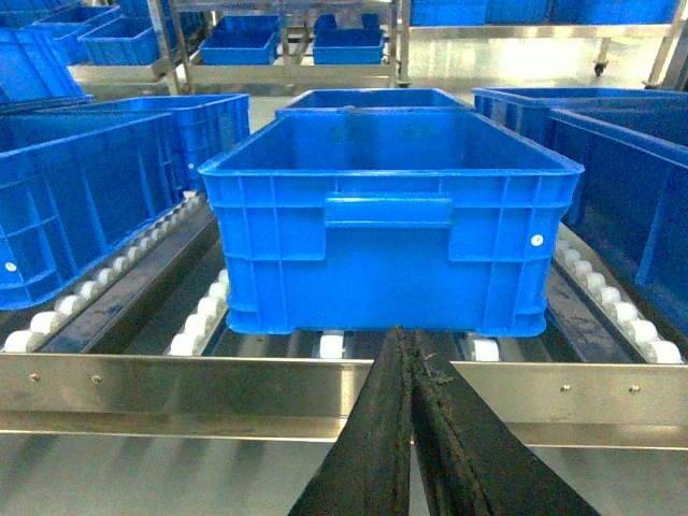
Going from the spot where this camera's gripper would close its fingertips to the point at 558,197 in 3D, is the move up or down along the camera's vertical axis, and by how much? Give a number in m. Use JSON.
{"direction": "up", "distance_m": 0.079}

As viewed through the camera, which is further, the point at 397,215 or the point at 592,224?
the point at 592,224

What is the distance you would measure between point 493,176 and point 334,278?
6.40 inches

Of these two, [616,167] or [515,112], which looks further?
[515,112]

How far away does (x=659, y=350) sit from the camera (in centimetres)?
41.3

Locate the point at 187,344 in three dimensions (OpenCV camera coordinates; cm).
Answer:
(-16.5, 8.0, 43.0)

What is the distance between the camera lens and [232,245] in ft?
1.27

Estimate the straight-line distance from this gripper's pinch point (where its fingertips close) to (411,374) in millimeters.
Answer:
17

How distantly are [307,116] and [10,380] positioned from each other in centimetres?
55.0

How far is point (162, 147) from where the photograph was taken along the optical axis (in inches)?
29.73

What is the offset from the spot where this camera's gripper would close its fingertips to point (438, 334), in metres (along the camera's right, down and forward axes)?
(0.077, 0.046, 0.327)

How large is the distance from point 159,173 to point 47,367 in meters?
0.45

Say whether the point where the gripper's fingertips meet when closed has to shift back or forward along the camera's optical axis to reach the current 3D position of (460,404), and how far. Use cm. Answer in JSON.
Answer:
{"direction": "back", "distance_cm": 2.8}

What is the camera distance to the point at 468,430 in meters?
0.07

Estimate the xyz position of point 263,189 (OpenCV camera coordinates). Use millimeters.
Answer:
(-73, -63, 355)

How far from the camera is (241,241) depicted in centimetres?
38.2

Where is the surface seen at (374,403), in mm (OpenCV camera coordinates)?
(4, 25, 76)

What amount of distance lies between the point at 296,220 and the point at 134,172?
0.43 m

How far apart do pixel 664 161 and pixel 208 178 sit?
452mm

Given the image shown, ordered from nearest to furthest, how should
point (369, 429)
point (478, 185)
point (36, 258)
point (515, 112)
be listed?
1. point (369, 429)
2. point (478, 185)
3. point (36, 258)
4. point (515, 112)

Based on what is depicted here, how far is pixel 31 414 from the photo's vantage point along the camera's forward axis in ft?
1.33

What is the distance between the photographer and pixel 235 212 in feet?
1.21

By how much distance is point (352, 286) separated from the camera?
39.9 cm

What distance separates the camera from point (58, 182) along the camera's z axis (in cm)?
50.1

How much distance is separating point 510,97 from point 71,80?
1.10 metres

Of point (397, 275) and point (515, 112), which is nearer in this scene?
point (397, 275)

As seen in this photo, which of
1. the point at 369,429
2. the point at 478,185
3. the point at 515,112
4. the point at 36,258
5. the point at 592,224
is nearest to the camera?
the point at 369,429
